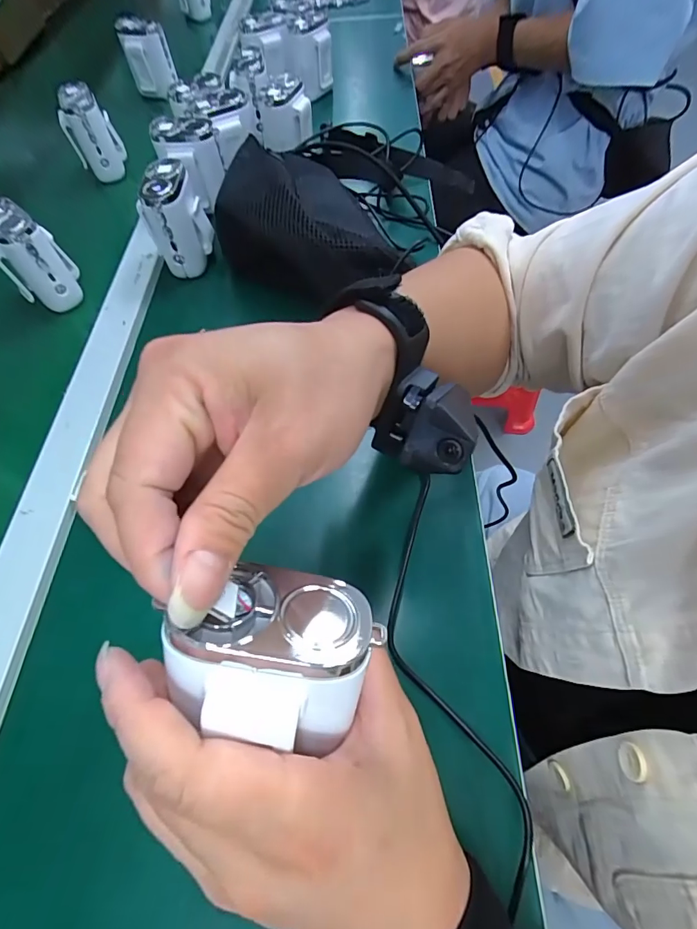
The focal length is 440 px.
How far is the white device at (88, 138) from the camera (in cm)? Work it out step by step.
Opposite edges: (64, 84), (118, 181)
True size ≈ 13.9 cm
Size in the image = √((118 − 64)² + (181 − 84)²) = 111 px
Depth = focal length × true size ÷ size in the image = 440 × 13.9 ÷ 111 = 55.1 cm
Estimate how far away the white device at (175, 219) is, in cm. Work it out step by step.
Opposite edges: (150, 163), (202, 275)
True size ≈ 12.4 cm
Size in the image = √((202 − 150)² + (275 − 163)²) = 123 px
Depth = focal length × true size ÷ size in the image = 440 × 12.4 ÷ 123 = 44.4 cm
